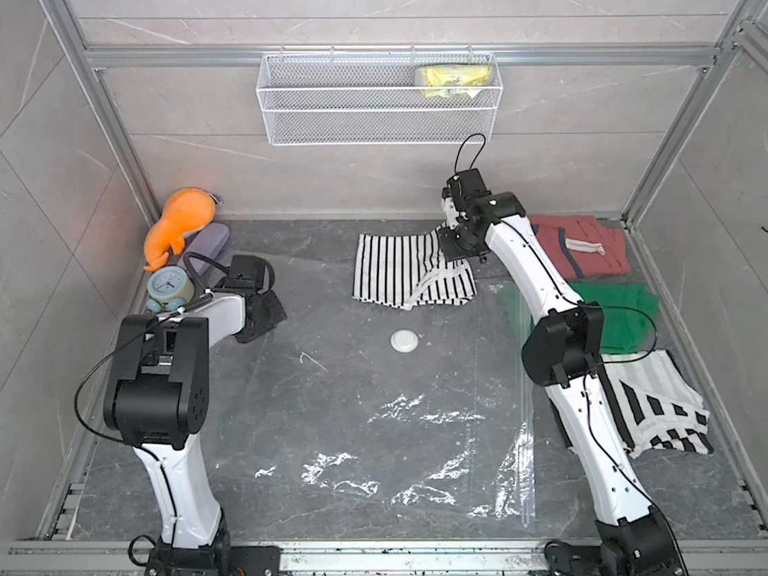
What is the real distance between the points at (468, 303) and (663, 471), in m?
0.440
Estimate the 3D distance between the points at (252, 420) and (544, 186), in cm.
84.2
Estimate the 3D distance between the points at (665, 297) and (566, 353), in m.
0.575
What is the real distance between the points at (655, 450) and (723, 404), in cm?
22.5
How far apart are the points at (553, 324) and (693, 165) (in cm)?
65.9
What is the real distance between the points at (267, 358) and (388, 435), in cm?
28.3
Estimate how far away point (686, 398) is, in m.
0.920
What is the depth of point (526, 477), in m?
0.795
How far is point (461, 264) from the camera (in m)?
1.030
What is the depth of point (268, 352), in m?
0.998
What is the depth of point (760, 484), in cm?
87.7
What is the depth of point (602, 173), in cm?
117.7
